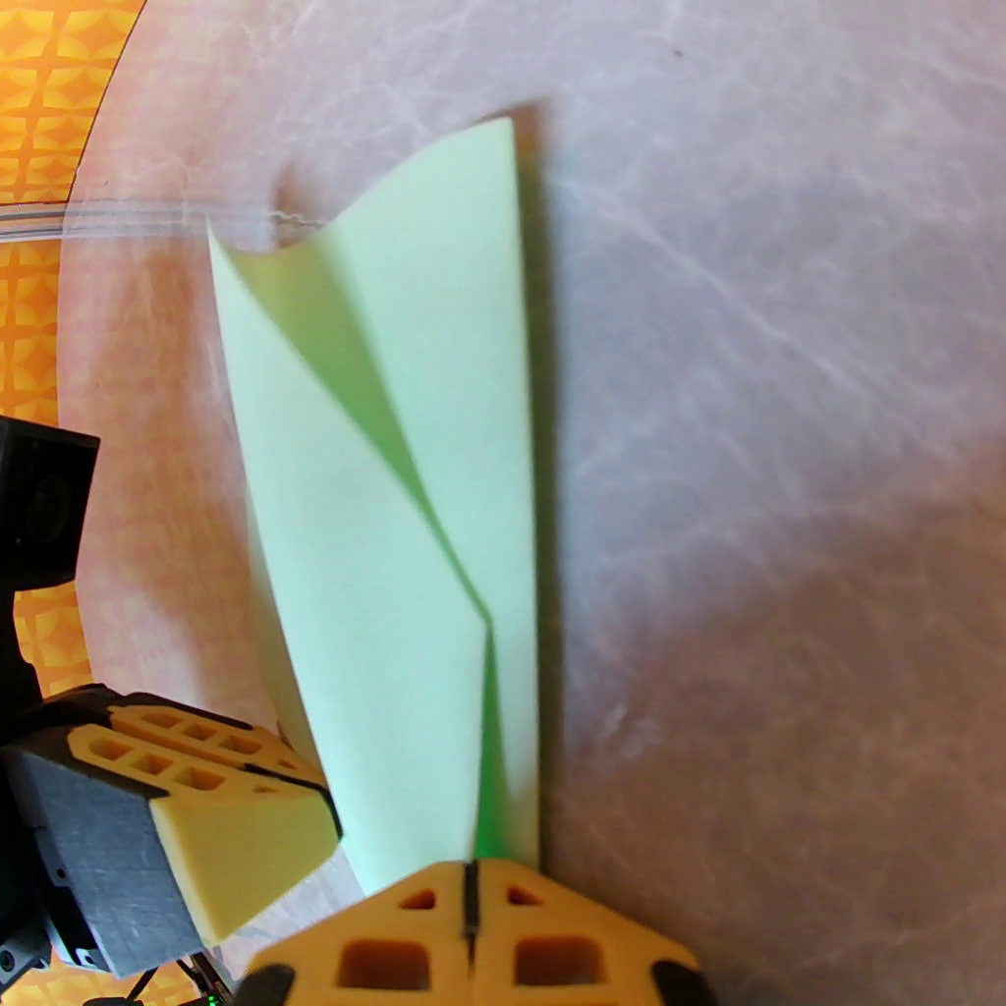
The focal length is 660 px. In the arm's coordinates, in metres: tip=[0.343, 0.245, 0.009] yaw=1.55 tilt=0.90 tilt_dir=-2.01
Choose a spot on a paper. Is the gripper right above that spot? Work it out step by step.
Paper: at (375, 340)
Going straight down, the gripper lands at: (502, 851)
Error right in the picture ≈ -0.021 m
Error up in the picture ≈ 0.077 m
Picture right, in the arm's axes = (cos(yaw), sin(yaw)) = (cos(1.55), sin(1.55)) = (0.021, 1.000)
Picture up, in the arm's axes = (-sin(yaw), cos(yaw)) = (-1.000, 0.021)
Move = error right · picture right + error up · picture up = -0.021 · (0.021, 1.000) + 0.077 · (-1.000, 0.021) = (-0.077, -0.019) m
Target = tip + move = (0.343, 0.245) + (-0.077, -0.019) = (0.266, 0.226) m
Length of the move = √((-0.077)² + (-0.019)²) = 0.079 m
Lined up (within 0.02 m)? 0.079 ≥ 0.02, so no
